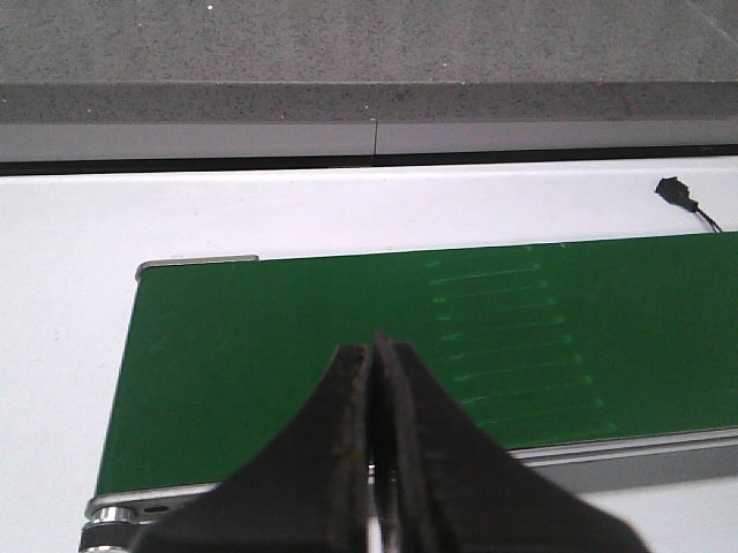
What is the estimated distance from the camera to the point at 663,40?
58.5cm

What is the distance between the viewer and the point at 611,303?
372 mm

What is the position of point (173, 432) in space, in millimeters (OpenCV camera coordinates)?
(-103, 96, 300)

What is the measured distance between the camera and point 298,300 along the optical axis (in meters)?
0.365

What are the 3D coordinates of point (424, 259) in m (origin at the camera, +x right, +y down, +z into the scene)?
(0.038, 0.006, 0.393)

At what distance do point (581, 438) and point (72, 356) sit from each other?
0.340 metres

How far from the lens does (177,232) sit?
49.8cm

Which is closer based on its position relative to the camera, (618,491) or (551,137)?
(618,491)

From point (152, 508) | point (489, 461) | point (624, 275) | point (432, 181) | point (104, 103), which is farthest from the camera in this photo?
point (432, 181)

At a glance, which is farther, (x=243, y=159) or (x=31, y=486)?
(x=243, y=159)

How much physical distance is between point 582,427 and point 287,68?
0.381 m

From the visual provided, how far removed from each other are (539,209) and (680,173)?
0.559ft

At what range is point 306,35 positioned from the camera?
0.560m

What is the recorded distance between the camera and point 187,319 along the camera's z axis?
0.350 meters

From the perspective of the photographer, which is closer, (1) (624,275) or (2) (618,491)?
(2) (618,491)

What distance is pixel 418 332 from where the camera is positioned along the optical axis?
1.150 feet

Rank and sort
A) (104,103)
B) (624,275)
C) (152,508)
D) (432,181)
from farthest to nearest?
1. (432,181)
2. (104,103)
3. (624,275)
4. (152,508)

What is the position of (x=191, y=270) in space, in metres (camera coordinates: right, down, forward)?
(-0.118, 0.013, 0.377)

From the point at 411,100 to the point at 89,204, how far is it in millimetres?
308

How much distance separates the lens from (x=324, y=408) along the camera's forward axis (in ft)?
0.295

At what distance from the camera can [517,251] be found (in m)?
0.402

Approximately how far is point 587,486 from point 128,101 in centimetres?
46.2
